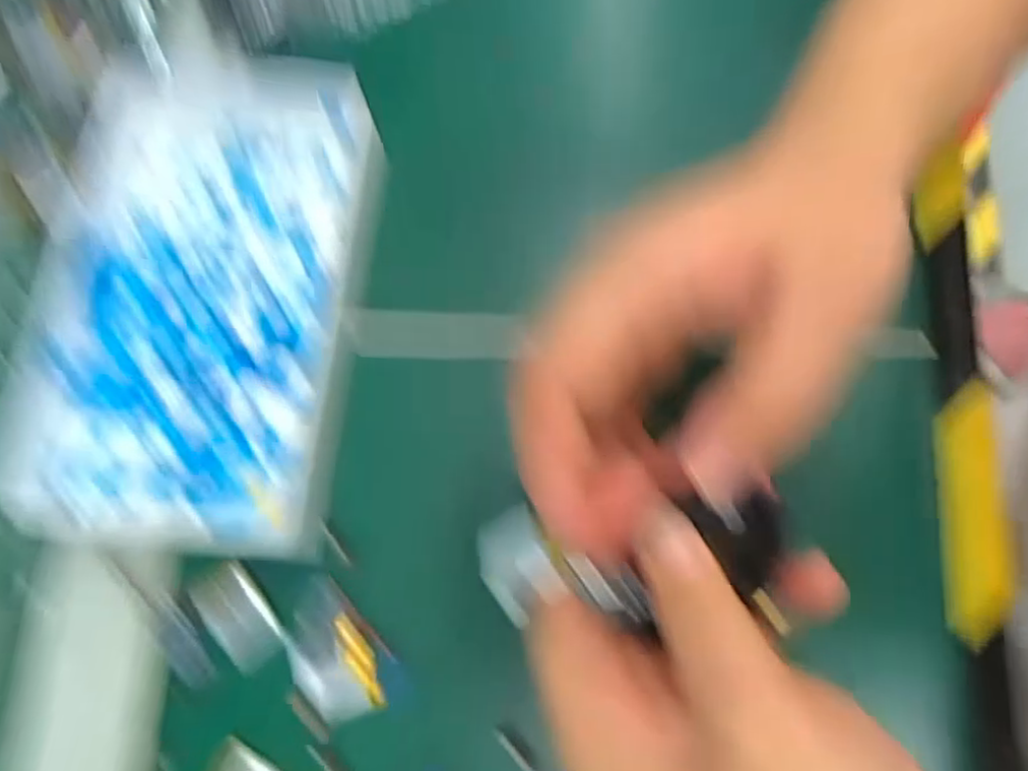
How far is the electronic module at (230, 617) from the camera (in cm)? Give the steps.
Edge pixels: (207, 572), (267, 661)
Physical span ≈ 3.8 cm
Span in pixels = sqrt((267 - 207)^2 + (661 - 572)^2) = 107 px
Focal length ≈ 680 px
Depth = focal length * physical span / span in pixels = 680 * 3.8 / 107 = 24.1 cm
